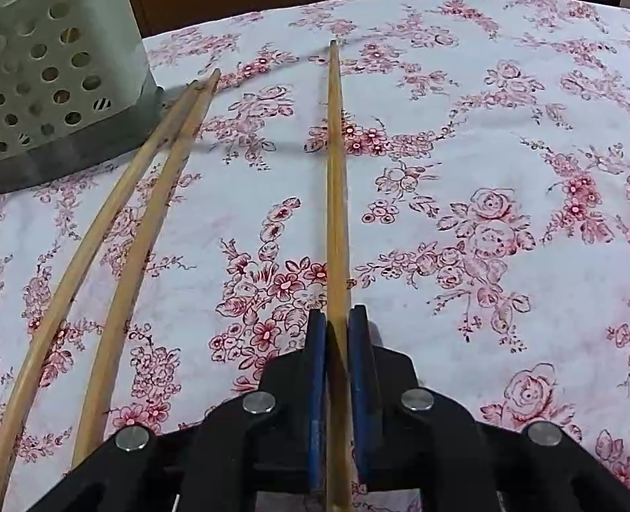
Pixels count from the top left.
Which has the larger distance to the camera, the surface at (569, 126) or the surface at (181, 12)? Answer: The surface at (181, 12).
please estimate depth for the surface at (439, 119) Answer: 19.2 cm.
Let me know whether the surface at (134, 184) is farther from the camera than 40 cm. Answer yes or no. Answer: No.
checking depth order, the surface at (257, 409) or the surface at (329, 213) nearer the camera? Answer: The surface at (257, 409).
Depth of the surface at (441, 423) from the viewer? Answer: 7.0 cm.
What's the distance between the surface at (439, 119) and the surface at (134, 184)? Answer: 15.6 cm.
